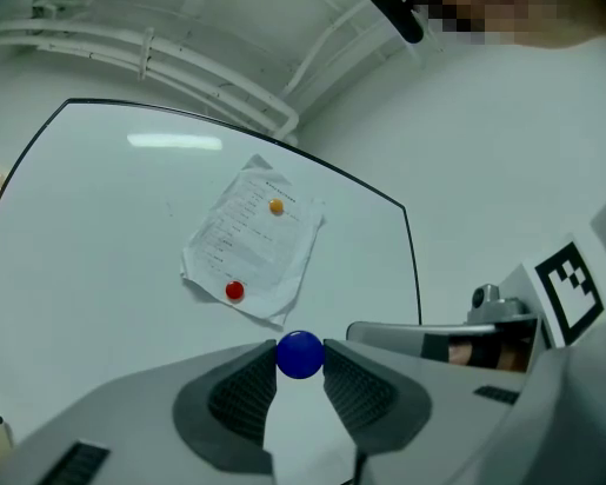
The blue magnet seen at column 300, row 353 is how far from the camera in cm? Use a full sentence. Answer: The depth of the blue magnet seen at column 300, row 353 is 10.6 centimetres.
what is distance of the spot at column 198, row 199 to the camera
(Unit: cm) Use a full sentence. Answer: The depth of the spot at column 198, row 199 is 29.0 centimetres.
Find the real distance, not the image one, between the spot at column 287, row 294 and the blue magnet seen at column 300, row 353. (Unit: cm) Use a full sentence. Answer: The spot at column 287, row 294 and the blue magnet seen at column 300, row 353 are 20.4 centimetres apart.
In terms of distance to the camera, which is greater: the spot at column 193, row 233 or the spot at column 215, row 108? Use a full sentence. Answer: Of the pair the spot at column 193, row 233 and the spot at column 215, row 108, the one farther out is the spot at column 215, row 108.
